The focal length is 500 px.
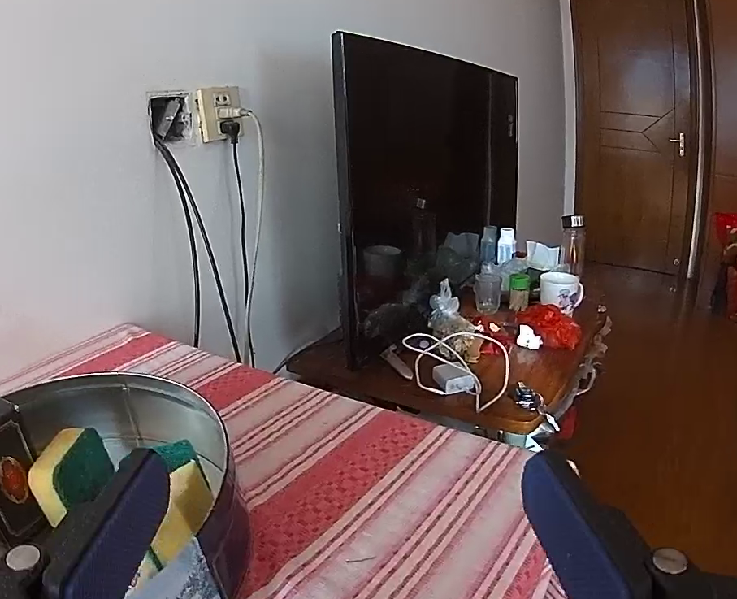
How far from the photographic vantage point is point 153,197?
655mm

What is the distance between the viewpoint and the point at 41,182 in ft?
1.643

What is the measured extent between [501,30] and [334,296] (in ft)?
4.882

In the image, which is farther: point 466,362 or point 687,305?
point 687,305

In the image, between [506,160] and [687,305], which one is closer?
[506,160]

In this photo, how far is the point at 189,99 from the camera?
0.673m

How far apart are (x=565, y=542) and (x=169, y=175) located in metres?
0.708

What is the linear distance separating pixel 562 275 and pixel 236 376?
0.858 metres

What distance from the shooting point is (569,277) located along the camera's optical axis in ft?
3.582

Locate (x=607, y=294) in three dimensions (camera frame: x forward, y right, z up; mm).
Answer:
(2799, 1452, 38)

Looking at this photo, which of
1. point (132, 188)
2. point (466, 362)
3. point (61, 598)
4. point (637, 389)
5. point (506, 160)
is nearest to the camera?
point (61, 598)

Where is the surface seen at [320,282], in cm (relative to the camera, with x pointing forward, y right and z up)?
(102.1, -9.8, 3.5)

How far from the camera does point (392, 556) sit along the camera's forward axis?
0.276 meters

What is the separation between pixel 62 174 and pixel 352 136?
1.335 feet

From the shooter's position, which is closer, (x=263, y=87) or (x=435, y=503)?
(x=435, y=503)

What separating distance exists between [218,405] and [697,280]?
3358mm

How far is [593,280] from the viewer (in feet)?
9.955

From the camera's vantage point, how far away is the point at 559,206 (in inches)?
124.21

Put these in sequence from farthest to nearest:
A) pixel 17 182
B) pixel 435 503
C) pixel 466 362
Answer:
1. pixel 466 362
2. pixel 17 182
3. pixel 435 503

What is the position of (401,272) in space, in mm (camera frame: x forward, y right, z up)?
(910, 59, 49)

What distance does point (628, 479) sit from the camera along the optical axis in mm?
1323

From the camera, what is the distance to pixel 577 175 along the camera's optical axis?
126.79 inches

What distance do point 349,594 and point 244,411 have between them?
221 mm
